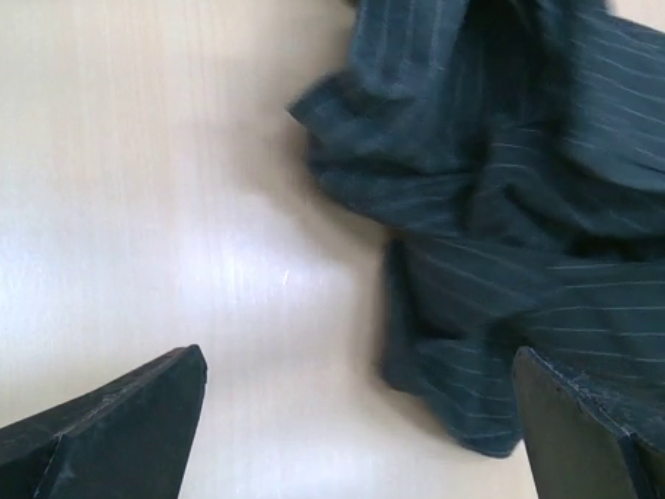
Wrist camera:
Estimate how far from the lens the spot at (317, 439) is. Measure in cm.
28.1 centimeters.

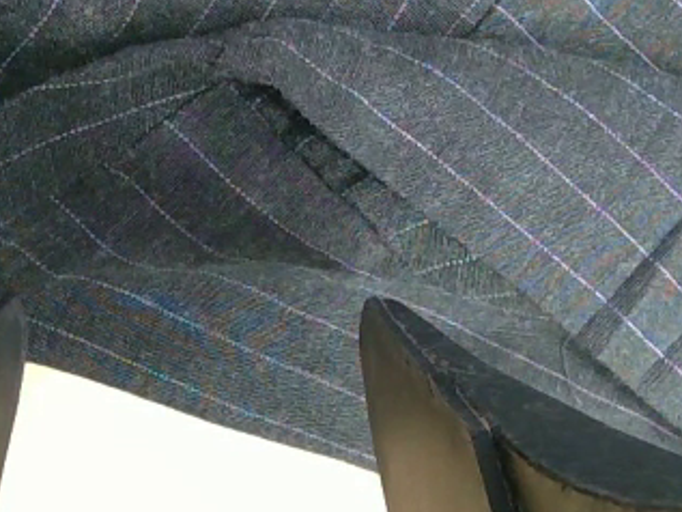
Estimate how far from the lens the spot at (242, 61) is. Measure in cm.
13.7 centimeters.

